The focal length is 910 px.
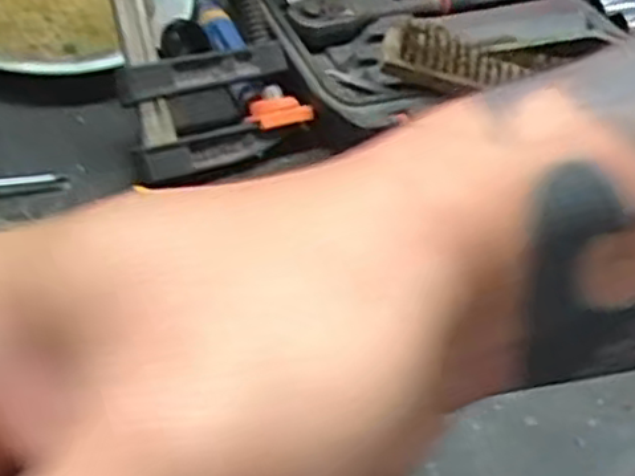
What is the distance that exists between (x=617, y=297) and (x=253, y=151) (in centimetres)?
25.4

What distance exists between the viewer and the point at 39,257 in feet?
0.471

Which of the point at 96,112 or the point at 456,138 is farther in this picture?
the point at 96,112

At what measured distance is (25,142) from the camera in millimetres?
417

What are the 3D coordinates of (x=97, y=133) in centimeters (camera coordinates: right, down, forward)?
(-10.1, -4.8, 41.8)

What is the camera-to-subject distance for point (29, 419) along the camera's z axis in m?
0.136

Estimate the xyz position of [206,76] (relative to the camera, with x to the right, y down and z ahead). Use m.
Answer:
(-0.049, -0.071, 0.399)

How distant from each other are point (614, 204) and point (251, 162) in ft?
0.851

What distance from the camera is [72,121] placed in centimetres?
42.3

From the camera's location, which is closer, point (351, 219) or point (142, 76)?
point (351, 219)

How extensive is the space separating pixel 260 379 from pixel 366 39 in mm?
370

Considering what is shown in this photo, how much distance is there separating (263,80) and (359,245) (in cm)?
28.0

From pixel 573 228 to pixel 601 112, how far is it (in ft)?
0.076

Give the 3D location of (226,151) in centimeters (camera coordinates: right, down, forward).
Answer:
(-4.1, -3.8, 40.5)

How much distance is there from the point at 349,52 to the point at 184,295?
0.352 m

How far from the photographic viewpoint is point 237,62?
1.330 ft

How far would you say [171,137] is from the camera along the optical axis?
398mm

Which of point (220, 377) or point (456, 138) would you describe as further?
point (456, 138)

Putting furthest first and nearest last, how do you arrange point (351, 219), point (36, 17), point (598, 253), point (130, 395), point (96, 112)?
point (36, 17), point (96, 112), point (598, 253), point (351, 219), point (130, 395)

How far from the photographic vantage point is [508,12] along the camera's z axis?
1.600 ft

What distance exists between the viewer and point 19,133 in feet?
1.374

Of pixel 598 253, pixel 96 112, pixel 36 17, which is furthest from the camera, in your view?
pixel 36 17

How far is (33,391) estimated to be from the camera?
0.136m
